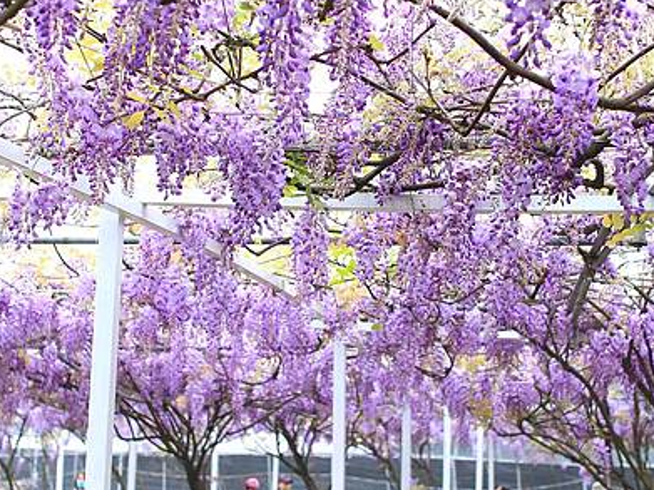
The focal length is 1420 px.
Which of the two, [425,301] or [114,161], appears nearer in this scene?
[114,161]

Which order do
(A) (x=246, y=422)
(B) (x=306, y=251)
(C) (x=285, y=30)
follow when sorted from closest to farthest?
(C) (x=285, y=30) < (B) (x=306, y=251) < (A) (x=246, y=422)

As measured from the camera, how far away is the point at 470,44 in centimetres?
428

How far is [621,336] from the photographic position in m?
8.10

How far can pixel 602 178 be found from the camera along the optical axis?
436cm

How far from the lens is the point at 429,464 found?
1599 cm

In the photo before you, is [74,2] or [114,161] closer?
[74,2]

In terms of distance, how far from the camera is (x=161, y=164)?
4214 millimetres

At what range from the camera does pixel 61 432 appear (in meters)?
14.4

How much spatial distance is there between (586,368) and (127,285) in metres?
3.16

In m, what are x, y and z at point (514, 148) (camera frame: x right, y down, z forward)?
(0.53, -0.27, 3.98)

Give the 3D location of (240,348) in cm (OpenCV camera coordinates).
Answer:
(-60, 72, 991)

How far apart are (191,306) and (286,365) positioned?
313 centimetres

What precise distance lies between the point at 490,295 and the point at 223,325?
5.88 ft

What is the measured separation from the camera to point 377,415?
13.5 m

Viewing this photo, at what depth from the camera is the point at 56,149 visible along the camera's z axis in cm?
412

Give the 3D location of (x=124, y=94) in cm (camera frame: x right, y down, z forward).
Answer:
(-47, -35, 331)

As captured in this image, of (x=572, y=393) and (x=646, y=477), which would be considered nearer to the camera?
(x=646, y=477)

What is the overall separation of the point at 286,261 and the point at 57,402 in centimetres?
459

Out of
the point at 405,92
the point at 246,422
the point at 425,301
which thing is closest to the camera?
the point at 405,92

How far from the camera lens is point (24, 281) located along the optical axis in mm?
8388

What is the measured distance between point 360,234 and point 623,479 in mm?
3594

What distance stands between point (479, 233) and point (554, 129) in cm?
168
